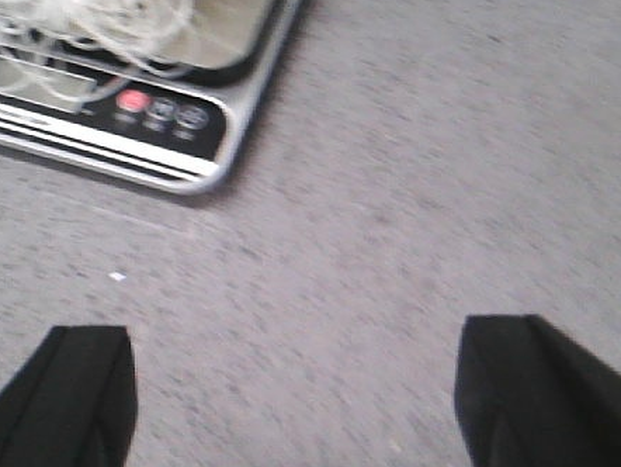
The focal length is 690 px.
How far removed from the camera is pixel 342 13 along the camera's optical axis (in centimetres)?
38.0

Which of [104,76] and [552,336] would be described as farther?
[104,76]

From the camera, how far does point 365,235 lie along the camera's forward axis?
0.311m

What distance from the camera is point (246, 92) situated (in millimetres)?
321

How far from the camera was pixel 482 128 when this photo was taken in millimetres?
345

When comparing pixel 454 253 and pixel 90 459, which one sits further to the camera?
pixel 454 253

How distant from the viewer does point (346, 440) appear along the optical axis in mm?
267

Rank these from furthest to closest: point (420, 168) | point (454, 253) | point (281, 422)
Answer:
point (420, 168), point (454, 253), point (281, 422)

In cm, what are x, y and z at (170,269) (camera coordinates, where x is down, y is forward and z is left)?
(1.5, 29.8, 6.0)

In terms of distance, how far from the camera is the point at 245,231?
1.012 ft

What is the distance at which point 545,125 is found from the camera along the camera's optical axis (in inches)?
13.67

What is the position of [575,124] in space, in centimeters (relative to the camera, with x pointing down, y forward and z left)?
(-5.4, 34.9, -13.1)

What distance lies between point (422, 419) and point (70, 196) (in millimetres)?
180

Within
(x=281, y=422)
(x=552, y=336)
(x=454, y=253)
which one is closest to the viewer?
(x=552, y=336)

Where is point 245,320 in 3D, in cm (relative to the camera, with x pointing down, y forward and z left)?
(3.6, 28.8, 2.7)

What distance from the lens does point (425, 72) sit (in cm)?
36.2

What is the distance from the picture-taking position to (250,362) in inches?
11.01

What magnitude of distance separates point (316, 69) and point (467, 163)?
9.2 centimetres

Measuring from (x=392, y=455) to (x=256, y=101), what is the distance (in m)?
0.177

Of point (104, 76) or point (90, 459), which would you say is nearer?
point (90, 459)

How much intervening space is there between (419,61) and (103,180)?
17.5cm

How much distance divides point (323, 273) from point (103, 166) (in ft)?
0.353
